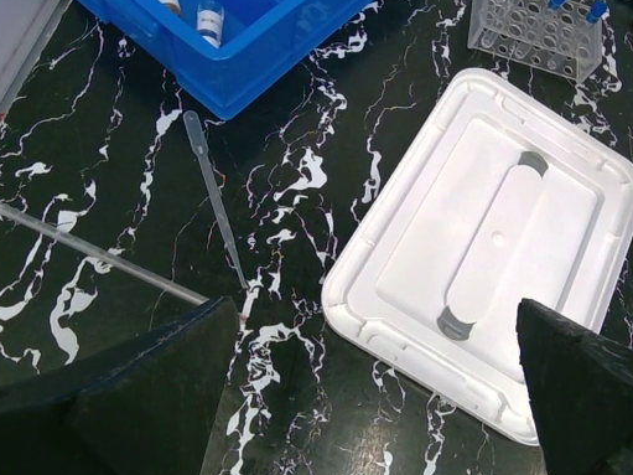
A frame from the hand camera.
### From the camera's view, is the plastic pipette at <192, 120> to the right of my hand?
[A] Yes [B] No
[B]

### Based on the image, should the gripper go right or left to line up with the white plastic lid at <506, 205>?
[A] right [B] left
[A]

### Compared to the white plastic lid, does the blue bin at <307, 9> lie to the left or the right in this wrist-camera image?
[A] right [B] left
[B]

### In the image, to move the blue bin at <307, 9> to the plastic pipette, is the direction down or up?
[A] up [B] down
[B]

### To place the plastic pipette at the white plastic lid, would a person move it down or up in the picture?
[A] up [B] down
[B]

